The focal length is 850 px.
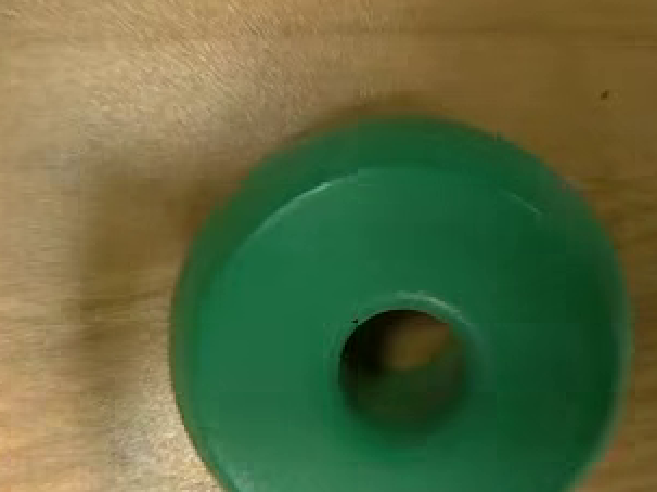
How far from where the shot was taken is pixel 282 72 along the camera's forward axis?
0.111 metres

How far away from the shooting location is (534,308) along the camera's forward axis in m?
0.098

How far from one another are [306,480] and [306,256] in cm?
2.8

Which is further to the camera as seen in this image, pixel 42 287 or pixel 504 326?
pixel 42 287

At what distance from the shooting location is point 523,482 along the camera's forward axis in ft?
0.343

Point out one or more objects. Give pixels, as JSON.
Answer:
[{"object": "dark green ring", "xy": [252, 389]}]

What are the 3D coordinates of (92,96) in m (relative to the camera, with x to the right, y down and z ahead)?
(-0.031, -0.020, 0.113)

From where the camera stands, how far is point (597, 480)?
0.128 m

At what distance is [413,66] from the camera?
0.111 meters

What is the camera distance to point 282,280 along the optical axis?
98mm

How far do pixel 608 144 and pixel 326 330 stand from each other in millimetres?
47

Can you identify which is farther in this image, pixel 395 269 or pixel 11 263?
pixel 11 263

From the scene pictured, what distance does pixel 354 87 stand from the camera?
11.2 centimetres

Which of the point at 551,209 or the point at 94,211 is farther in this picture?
the point at 94,211

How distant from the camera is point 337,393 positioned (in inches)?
4.04

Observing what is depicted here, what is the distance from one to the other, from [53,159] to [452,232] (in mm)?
55

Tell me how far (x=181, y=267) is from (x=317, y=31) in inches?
1.48

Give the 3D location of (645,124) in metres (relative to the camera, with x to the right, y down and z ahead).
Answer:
(0.043, -0.016, 0.112)
